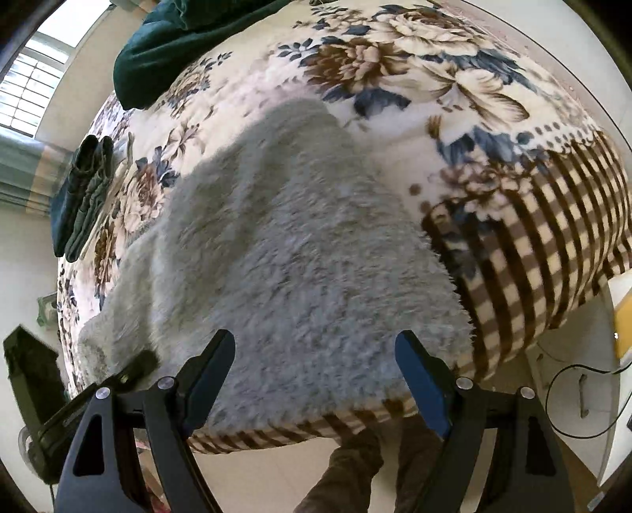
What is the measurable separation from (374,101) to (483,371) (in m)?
0.315

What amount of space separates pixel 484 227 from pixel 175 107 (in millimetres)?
624

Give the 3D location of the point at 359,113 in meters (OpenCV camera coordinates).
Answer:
(0.049, -0.176, 0.230)

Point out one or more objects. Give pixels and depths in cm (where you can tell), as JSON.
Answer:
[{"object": "floral bed blanket", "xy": [414, 79], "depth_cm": 21.1}, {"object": "fluffy grey pants", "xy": [284, 252]}]

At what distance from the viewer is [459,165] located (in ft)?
0.613

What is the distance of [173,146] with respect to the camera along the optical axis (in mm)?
361

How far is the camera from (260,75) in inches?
12.03

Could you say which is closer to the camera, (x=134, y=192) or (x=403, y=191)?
(x=403, y=191)

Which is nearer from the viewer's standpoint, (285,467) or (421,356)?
(421,356)

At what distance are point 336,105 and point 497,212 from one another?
0.213 meters

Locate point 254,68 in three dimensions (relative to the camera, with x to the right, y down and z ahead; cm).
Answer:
(-11.1, -36.4, 31.6)

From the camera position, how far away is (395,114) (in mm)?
215

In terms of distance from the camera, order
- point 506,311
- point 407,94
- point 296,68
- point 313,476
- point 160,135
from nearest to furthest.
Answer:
point 506,311
point 407,94
point 296,68
point 160,135
point 313,476

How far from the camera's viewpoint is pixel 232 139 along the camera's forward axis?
29.7 cm

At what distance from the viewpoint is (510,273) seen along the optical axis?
16.2cm

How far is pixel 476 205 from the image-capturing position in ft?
0.581

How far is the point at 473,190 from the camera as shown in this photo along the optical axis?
0.590 ft

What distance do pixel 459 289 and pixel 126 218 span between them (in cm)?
58.3
